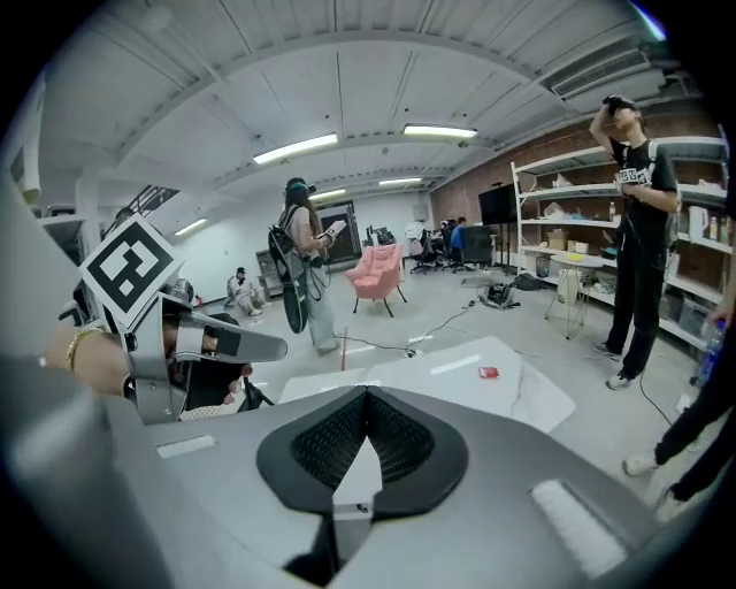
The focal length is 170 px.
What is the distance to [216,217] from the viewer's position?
3531mm

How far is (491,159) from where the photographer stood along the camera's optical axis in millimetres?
2749

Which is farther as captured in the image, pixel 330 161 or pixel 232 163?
pixel 330 161

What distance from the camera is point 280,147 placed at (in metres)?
1.731

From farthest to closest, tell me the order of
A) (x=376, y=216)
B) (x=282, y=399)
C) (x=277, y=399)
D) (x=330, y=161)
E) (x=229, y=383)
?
(x=376, y=216), (x=330, y=161), (x=277, y=399), (x=282, y=399), (x=229, y=383)

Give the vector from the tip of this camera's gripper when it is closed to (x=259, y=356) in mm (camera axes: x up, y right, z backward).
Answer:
(2, -92, -32)

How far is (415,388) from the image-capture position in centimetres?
57.3

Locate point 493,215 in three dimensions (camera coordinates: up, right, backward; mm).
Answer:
(1717, 2563, -2891)

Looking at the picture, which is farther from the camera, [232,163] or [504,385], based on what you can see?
[232,163]

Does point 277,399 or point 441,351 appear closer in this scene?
point 441,351

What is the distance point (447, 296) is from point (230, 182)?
430.8 centimetres

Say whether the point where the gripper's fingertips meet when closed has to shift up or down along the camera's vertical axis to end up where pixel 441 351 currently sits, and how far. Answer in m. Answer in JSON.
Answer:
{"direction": "down", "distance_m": 0.179}

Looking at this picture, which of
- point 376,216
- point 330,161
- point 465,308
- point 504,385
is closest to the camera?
point 504,385

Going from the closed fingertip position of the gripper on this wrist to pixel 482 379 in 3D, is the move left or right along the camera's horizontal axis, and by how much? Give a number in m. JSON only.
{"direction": "right", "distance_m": 0.421}

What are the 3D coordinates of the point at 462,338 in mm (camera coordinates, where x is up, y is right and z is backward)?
(-351, 851, -1433)

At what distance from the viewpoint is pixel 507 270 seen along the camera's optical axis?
2.886 meters

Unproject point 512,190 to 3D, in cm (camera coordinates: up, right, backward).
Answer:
(195.4, 257.0, -226.4)

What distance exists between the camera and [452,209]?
15.772 ft

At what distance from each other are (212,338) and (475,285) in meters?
3.113

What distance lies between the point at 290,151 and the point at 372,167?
271.7 centimetres

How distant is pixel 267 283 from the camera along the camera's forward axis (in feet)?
13.433

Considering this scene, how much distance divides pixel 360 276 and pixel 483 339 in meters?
1.824

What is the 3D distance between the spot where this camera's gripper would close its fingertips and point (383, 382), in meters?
0.592

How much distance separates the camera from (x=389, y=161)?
365.9 cm

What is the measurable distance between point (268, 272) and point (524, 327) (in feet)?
16.220

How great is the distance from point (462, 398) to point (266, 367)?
5.708 ft

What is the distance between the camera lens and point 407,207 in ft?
17.940
